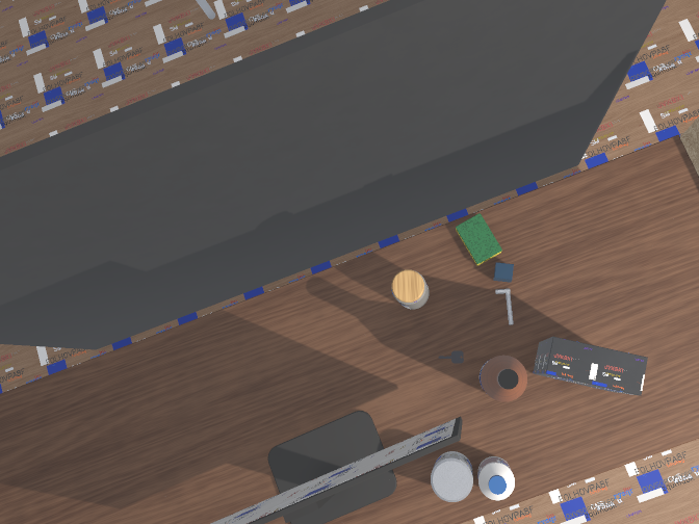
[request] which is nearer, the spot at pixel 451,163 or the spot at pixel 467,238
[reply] The spot at pixel 467,238.
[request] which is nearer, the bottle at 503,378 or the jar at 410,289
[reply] The bottle.
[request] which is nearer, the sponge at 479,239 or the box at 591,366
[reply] The box.
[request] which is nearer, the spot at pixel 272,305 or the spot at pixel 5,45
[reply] The spot at pixel 272,305.
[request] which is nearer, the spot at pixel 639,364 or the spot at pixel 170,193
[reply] The spot at pixel 639,364.
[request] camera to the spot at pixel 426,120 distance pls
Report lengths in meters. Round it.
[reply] 1.3 metres.
